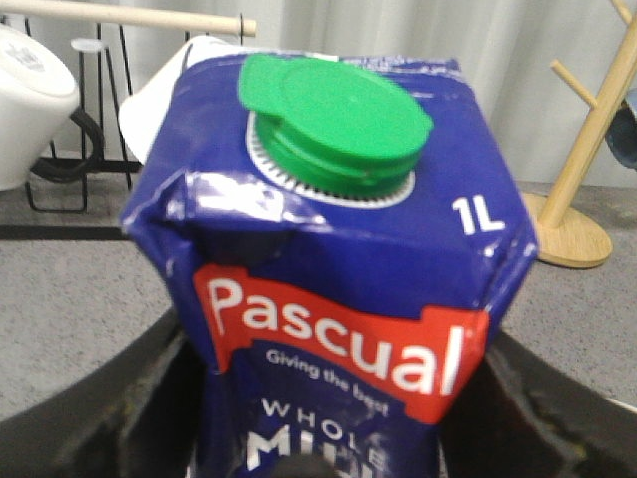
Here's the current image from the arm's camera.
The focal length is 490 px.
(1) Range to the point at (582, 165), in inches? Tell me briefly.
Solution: The point at (582, 165) sits about 18.2 inches away.
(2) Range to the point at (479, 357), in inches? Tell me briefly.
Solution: The point at (479, 357) sits about 3.2 inches away.
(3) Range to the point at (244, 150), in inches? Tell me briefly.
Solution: The point at (244, 150) sits about 2.9 inches away.
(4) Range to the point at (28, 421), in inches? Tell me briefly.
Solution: The point at (28, 421) sits about 2.7 inches away.
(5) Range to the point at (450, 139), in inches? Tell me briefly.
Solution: The point at (450, 139) sits about 3.3 inches away.
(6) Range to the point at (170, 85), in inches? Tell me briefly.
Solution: The point at (170, 85) sits about 13.6 inches away.
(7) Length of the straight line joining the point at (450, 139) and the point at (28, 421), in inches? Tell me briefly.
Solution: Somewhere around 3.0 inches.
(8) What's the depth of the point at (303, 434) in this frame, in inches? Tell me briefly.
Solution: The camera is 3.8 inches from the point at (303, 434).
